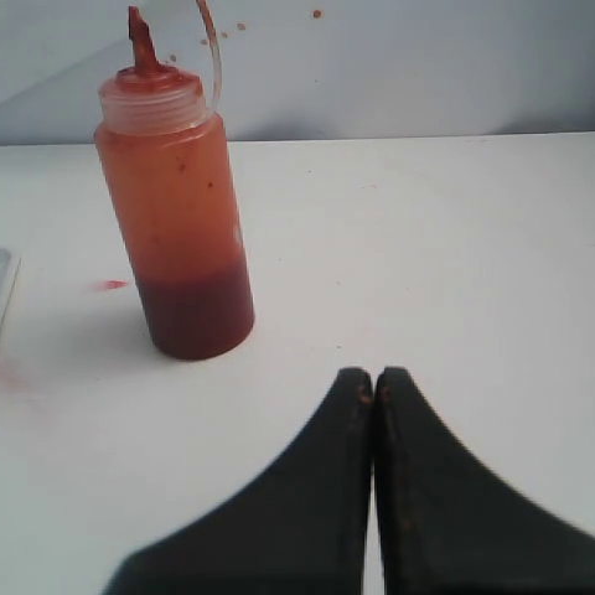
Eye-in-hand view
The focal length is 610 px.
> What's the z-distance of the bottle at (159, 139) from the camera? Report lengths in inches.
Approx. 12.5 in
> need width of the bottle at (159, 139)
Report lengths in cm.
Approx. 6.5 cm
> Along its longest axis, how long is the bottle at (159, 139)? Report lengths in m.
Approx. 0.198 m
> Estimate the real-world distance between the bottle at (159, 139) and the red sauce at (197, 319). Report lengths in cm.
Approx. 11.7 cm
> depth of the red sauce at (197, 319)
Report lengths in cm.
Approx. 38.1 cm
